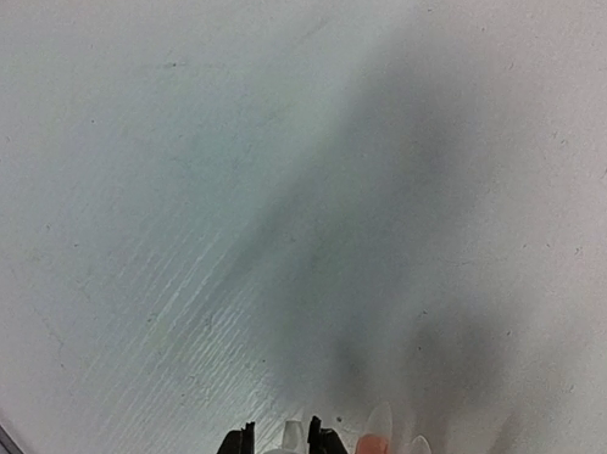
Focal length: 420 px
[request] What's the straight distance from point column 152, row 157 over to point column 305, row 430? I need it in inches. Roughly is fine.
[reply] 5 inches.
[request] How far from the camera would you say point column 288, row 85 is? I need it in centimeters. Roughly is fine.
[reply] 17 centimeters.
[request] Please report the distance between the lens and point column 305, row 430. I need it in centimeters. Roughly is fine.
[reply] 15 centimeters.
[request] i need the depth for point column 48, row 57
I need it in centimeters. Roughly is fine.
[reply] 19 centimeters.
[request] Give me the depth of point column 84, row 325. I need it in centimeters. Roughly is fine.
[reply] 17 centimeters.
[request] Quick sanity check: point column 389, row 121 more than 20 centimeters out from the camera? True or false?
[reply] False.
